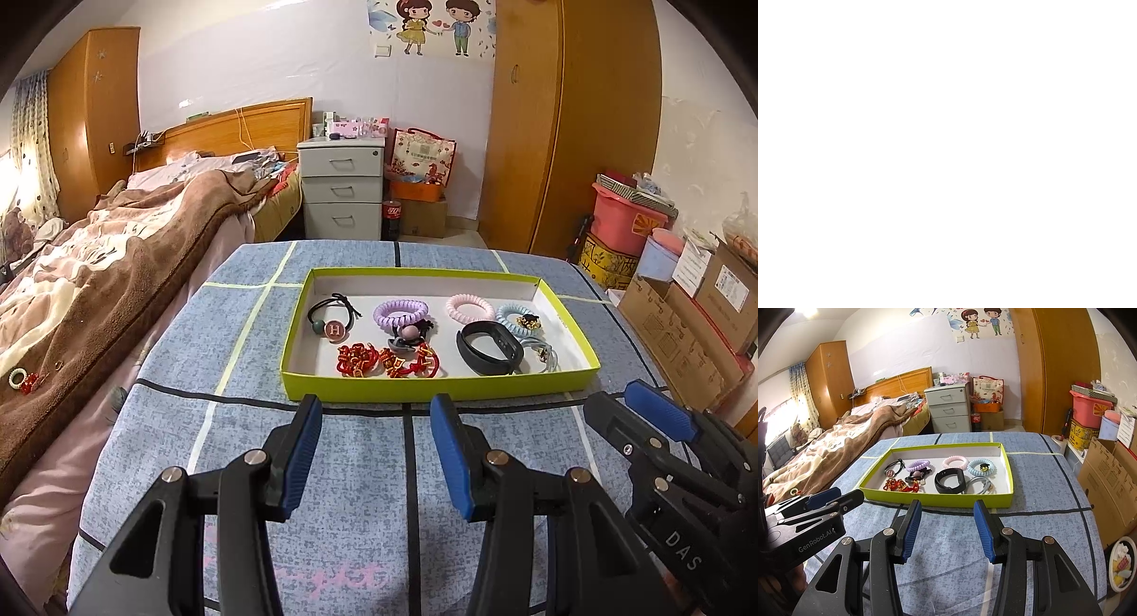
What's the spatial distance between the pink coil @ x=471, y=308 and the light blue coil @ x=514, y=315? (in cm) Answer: 5.3cm
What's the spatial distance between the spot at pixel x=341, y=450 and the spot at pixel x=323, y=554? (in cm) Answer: 7.5cm
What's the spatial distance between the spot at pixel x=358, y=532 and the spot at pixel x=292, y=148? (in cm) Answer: 174.3cm
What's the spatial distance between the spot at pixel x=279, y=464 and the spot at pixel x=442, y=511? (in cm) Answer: 13.1cm
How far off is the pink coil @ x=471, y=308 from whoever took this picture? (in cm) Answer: 31.0cm
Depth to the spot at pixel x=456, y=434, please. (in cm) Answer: 8.8cm
